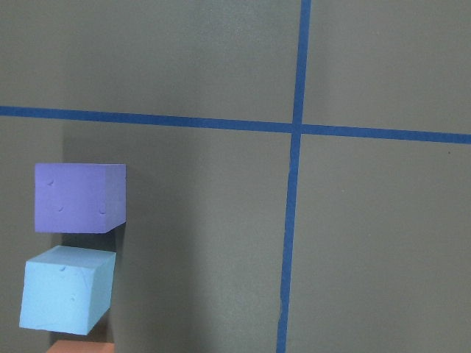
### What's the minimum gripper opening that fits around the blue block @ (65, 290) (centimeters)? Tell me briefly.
From the image, the width of the blue block @ (65, 290) is estimated at 8 centimeters.

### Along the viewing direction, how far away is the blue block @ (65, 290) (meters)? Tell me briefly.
In camera coordinates, the blue block @ (65, 290) has a depth of 0.29 meters.

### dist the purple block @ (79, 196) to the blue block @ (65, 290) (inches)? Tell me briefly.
The purple block @ (79, 196) and the blue block @ (65, 290) sit about 3 inches from each other.

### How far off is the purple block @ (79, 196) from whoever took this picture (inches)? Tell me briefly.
From where the picture was taken, the purple block @ (79, 196) is about 12 inches away.

